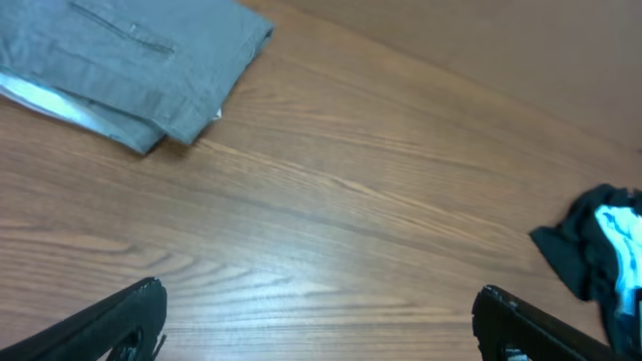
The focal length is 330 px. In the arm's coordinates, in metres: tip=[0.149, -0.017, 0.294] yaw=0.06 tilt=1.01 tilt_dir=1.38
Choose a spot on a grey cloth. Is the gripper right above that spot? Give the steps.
Grey cloth: at (141, 60)
Where the gripper would land: (213, 343)
Offset right in the image ~ -0.141 m
Offset up in the image ~ 0.302 m
Image right, in the arm's axes = (cos(yaw), sin(yaw)) = (cos(0.06), sin(0.06)) = (0.998, 0.060)
Image up, in the arm's axes = (-sin(yaw), cos(yaw)) = (-0.060, 0.998)
Move = offset right * image right + offset up * image up = -0.141 * (0.998, 0.060) + 0.302 * (-0.060, 0.998) = (-0.159, 0.293) m
Target = tip + move = (0.149, -0.017) + (-0.159, 0.293) = (-0.010, 0.276) m
Length of the move = sqrt((-0.159)**2 + 0.293**2) = 0.333 m
Lined up (within 0.02 m)? 0.333 >= 0.02, so no
